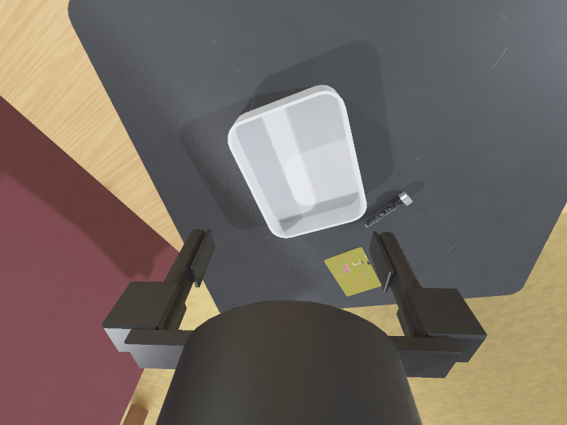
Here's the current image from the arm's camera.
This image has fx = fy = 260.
the spot at pixel 27,190 distance from lens: 50 centimetres
the card @ 353,271 distance from the spot at pixel 202,72: 30 centimetres
estimated depth of the bolt @ 390,208: 29 centimetres
the card @ 353,271 camera range: 36 centimetres
